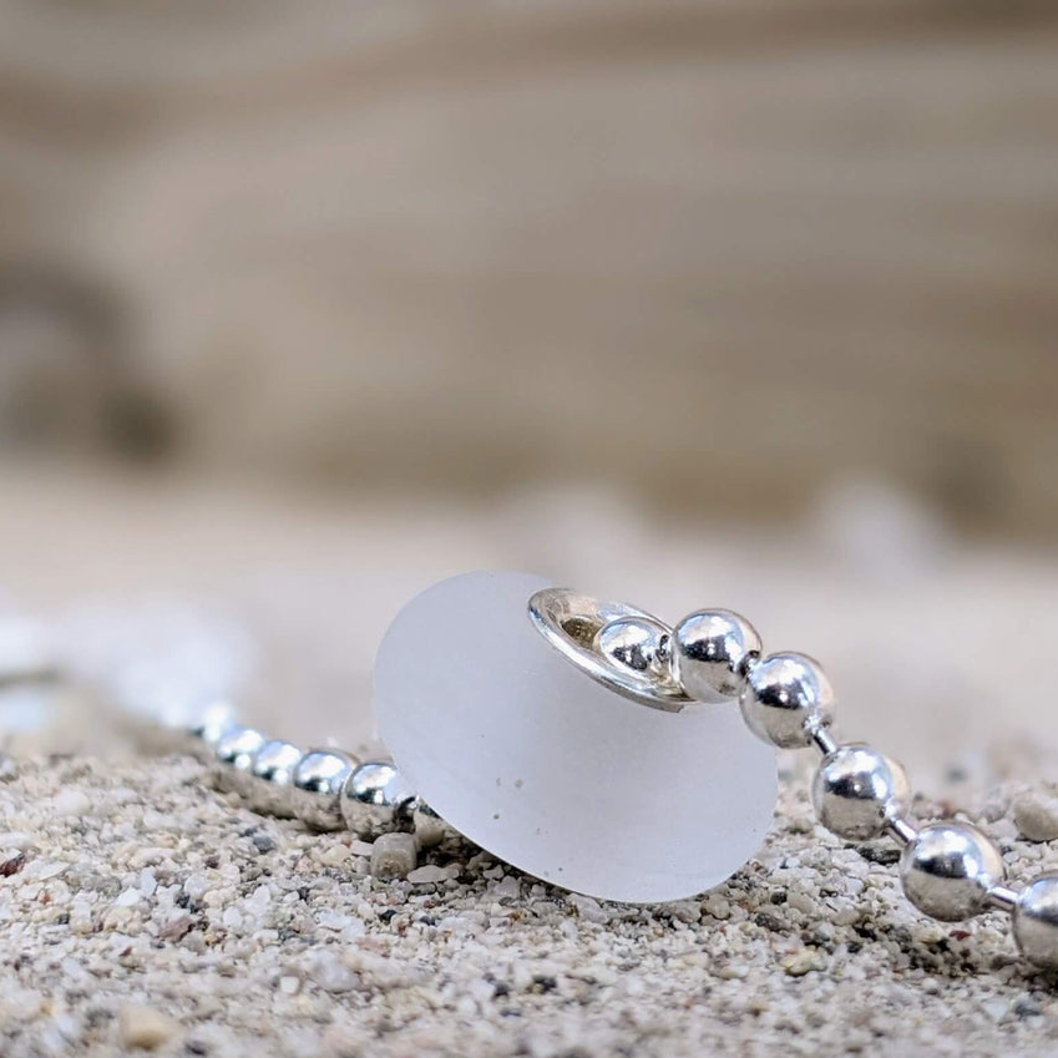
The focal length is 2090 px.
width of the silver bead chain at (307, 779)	0.1 in
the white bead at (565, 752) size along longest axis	0.6 in
